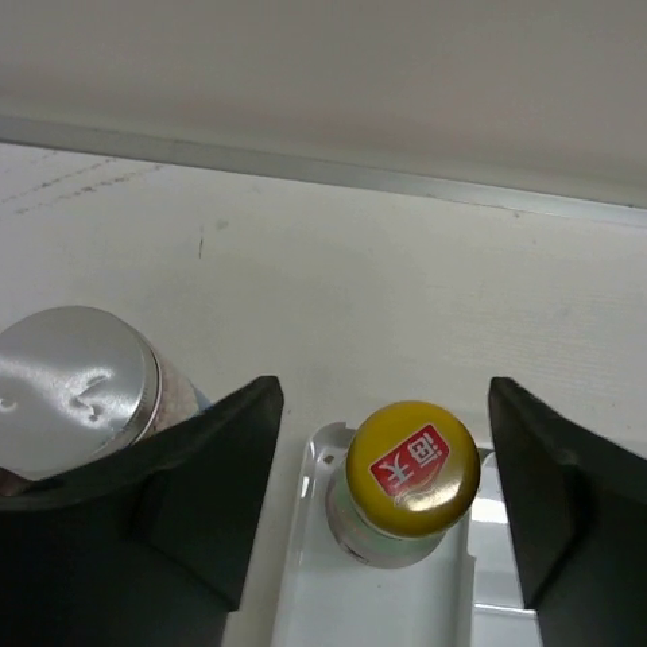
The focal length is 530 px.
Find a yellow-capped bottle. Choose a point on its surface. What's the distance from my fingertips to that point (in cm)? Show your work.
Where the fingertips would meet: at (383, 389), depth ≈ 14.9 cm
Yellow-capped bottle: at (405, 484), depth ≈ 12.5 cm
Ahead = object depth - fingertip depth = 12.5 - 14.9 = -2.4 cm
Right of the fingertips ≈ 0.6 cm
Down from the fingertips ≈ 2.0 cm
Straight-line distance = sqrt(ahead^2 + right^2 + down^2) = sqrt((-2.4)^2 + 0.6^2 + 2.0^2) = 3.2 cm
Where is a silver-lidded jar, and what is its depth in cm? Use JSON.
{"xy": [76, 384], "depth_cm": 17.0}
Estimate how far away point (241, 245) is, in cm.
36.6
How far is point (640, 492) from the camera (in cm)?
6.6
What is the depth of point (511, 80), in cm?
32.7
